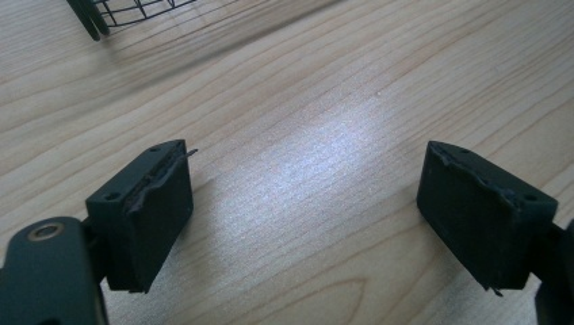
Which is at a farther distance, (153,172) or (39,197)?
(39,197)

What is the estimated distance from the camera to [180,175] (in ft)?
0.247

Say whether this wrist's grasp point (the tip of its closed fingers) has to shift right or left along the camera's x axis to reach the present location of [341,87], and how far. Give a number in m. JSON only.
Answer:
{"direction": "right", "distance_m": 0.018}

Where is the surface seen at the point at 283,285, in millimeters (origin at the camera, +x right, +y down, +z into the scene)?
(-1, 38, 92)

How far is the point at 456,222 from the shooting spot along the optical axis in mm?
77

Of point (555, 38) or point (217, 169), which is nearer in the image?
point (217, 169)

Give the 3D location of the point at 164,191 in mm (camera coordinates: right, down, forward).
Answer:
(-28, 6, 66)

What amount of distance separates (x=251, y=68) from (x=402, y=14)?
8.0cm

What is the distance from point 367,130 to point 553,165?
0.230ft

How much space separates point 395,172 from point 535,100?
0.072 metres

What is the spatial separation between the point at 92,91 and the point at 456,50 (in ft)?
0.527

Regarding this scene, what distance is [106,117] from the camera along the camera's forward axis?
0.117m

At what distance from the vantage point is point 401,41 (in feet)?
0.444

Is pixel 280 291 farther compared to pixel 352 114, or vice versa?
pixel 352 114

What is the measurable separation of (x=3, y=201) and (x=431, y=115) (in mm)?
162

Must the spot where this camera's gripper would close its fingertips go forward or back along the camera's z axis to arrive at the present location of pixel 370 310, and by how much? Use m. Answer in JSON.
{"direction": "back", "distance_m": 0.018}

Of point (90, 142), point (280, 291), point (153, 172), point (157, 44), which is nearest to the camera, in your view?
point (153, 172)

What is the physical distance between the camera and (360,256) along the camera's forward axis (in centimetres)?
9.6

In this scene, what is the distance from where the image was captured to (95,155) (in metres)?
0.110

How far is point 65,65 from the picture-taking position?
0.418 feet

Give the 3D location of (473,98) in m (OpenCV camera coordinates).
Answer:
(0.078, -0.027, 0.123)

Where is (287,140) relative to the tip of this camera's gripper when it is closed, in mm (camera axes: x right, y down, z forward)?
(-5, -4, 6)

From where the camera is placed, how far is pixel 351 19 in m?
0.141

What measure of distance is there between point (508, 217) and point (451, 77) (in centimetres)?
8.6

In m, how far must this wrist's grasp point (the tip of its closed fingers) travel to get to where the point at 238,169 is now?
0.024

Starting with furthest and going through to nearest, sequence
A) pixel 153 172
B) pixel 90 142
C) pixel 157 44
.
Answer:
1. pixel 157 44
2. pixel 90 142
3. pixel 153 172

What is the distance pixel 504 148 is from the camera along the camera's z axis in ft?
0.370
